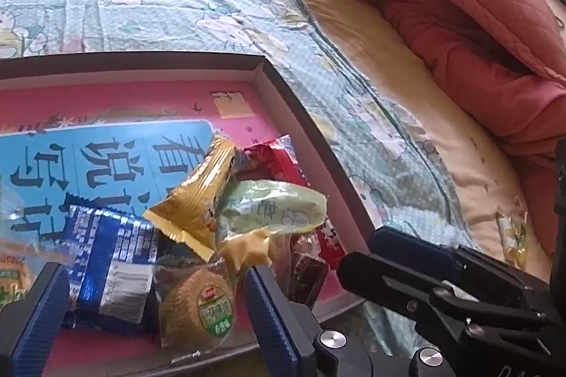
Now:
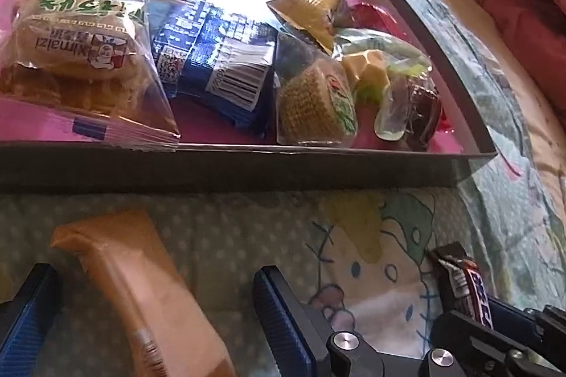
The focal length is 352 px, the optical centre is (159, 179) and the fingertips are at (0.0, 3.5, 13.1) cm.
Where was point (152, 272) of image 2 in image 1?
out of view
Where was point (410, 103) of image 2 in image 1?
[293, 274]
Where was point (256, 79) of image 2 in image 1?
[138, 303]
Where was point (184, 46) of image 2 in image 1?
[76, 279]
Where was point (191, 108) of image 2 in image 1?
[88, 332]
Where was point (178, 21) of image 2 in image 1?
[70, 249]
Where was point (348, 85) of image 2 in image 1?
[228, 278]
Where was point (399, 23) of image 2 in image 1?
[298, 156]
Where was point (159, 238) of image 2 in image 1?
out of view
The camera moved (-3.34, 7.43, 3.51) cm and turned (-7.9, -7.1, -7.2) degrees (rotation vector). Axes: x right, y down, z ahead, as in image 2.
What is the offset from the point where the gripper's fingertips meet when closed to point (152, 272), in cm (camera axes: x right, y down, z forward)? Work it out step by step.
Same point in image 1: out of view, so can't triangulate
Depth by eye ≈ 10.2 cm
Right of the camera = (x − centre x) × depth ÷ focal length = (152 − 159) × 10.2 ÷ 352 = -0.2 cm
Down from the camera = (y − centre y) × depth ÷ focal length = (272 − 179) × 10.2 ÷ 352 = 2.7 cm
Offset = (right, down, depth) − fingertips = (-0.2, 2.7, 10.2) − (0.0, 3.5, 13.1) = (-0.2, -0.8, -2.9) cm
Would closing now pinch that exact spot? maybe
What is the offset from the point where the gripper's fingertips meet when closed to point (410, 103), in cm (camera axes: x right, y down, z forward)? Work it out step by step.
Same point in image 1: (293, 274)
Lens distortion: too large to triangulate
Depth by eye ≈ 13.7 cm
Right of the camera ≈ 12.2 cm
Down from the camera ≈ -3.7 cm
Offset = (right, down, depth) − fingertips = (12.2, -3.7, 13.7) − (0.0, 3.5, 13.1) = (12.2, -7.2, 0.6) cm
Would closing now pinch that exact spot? no
